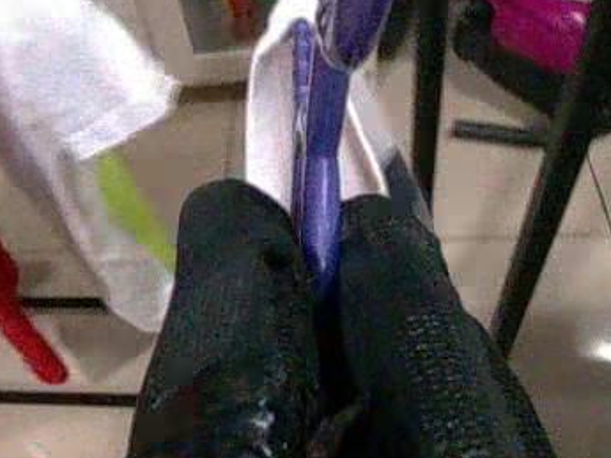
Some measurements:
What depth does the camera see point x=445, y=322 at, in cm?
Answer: Approximately 7.0 centimeters.
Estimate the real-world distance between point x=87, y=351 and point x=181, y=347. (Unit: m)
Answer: ~0.972 meters
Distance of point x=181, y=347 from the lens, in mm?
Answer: Depth: 64 millimeters.
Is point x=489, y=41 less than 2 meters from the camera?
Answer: Yes.
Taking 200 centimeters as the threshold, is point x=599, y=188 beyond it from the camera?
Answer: No.
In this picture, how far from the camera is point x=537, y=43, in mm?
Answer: Roughly 1044 millimeters.
